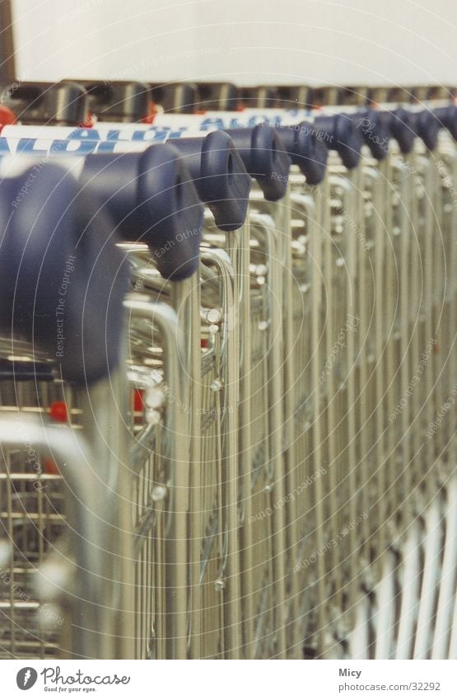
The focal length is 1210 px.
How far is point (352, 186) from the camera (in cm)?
138.6
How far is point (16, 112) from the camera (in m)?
1.204
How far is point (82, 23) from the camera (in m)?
1.164
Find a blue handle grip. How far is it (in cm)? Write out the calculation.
Position in the image: (151, 203)
Endpoints: (113, 153), (197, 265)
Apparent size = sqrt((197 - 113)**2 + (265 - 153)**2) = 140 px
True size ~ 11.0 cm
Distance = focal length * true size / apparent size = 1210 * 11.0 / 140 = 95.1 cm
